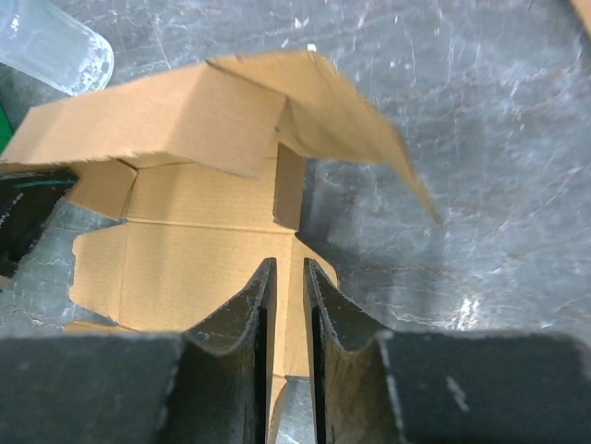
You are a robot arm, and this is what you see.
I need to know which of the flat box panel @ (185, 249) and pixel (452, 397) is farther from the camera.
The flat box panel @ (185, 249)
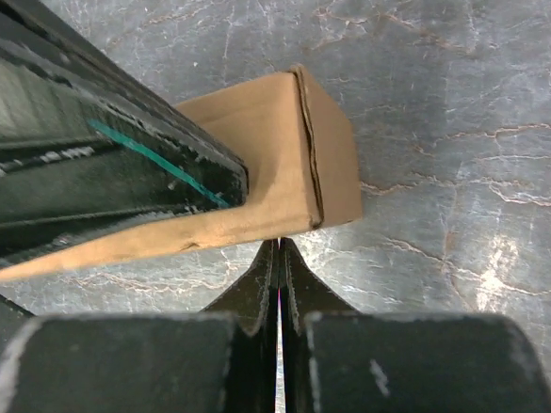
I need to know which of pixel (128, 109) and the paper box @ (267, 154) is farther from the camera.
The paper box @ (267, 154)
